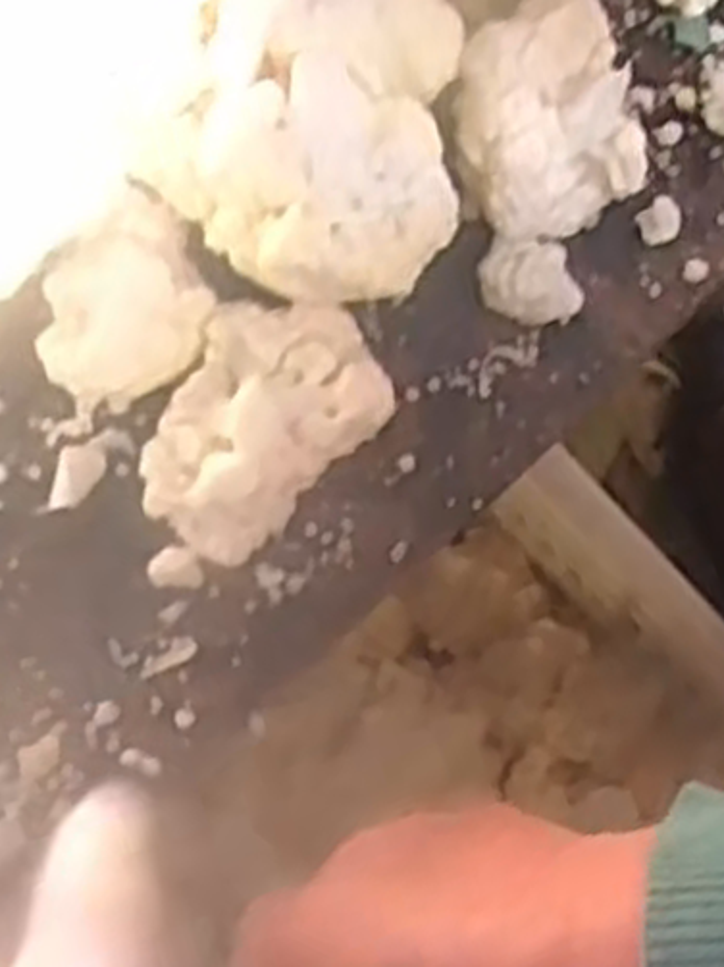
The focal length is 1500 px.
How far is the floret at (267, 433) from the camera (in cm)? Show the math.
Opposite edges: (350, 314), (150, 517)
Real size ≈ 8.0 cm
Size in the image = √((350 - 150)² + (517 - 314)²) = 285 px
Distance = focal length · real size / size in the image = 1500 · 8.0 / 285 = 42.1 cm
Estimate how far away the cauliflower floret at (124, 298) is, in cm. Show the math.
Opposite edges: (43, 369), (188, 232)
Real size ≈ 5.7 cm
Size in the image = √((188 - 43)² + (369 - 232)²) = 199 px
Distance = focal length · real size / size in the image = 1500 · 5.7 / 199 = 43.0 cm
